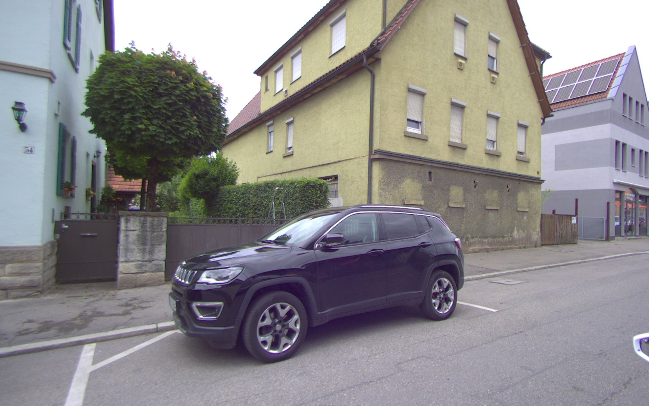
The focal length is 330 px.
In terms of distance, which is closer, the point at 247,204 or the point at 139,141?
the point at 139,141

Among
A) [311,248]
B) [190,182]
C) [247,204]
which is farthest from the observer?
[190,182]

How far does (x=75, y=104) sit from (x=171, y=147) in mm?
3803

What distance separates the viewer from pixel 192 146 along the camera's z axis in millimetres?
7813

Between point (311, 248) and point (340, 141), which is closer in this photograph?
point (311, 248)

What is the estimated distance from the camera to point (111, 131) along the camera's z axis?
278 inches

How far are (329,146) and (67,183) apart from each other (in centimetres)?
741

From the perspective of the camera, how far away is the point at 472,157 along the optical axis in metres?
12.3

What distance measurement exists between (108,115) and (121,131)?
0.52 metres

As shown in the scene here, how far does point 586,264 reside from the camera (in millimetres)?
10181

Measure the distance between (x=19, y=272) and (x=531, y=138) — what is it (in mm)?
17280

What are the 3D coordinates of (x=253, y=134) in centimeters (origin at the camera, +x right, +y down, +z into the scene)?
(-406, -373, 1827)

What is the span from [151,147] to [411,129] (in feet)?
24.6

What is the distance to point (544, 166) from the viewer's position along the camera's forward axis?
2236 cm

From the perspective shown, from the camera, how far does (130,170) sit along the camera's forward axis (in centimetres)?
1272

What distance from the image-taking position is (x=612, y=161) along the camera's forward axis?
2050cm

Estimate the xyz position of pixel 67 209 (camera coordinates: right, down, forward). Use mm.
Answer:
(-6225, 103, 7995)

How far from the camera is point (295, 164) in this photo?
13851 mm

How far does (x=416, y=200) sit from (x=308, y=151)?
15.3 ft

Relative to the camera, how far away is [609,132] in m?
19.9

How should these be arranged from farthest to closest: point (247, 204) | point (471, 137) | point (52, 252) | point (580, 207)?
point (580, 207) > point (471, 137) > point (247, 204) > point (52, 252)

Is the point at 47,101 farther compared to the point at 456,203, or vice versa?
the point at 456,203

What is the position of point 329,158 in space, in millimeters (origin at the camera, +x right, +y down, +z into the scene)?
(89, -1575, 11647)
